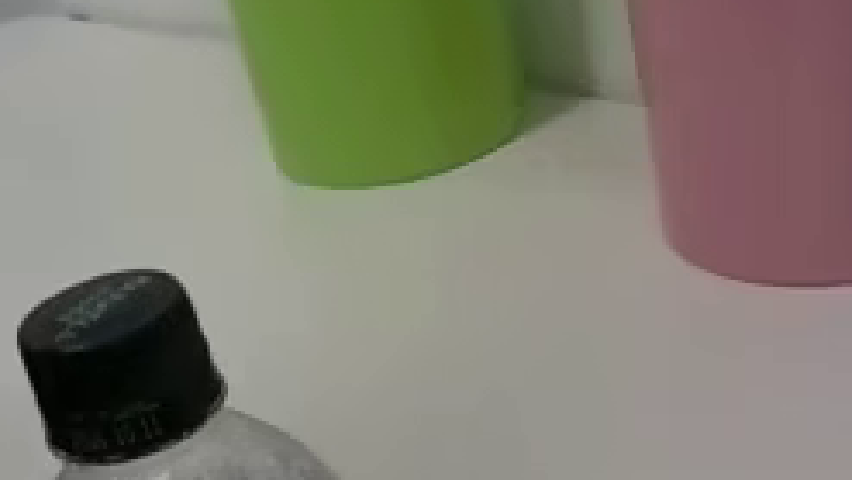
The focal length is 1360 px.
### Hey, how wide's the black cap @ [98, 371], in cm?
2.9 centimeters

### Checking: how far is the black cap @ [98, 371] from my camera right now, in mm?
227 millimeters

